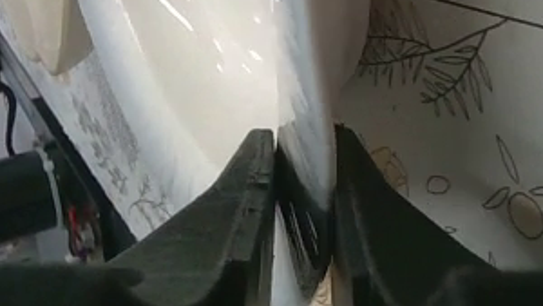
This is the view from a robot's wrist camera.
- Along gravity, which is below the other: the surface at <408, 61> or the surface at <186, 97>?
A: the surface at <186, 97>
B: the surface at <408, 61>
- B: the surface at <408, 61>
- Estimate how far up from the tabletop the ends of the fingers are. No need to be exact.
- 3 cm
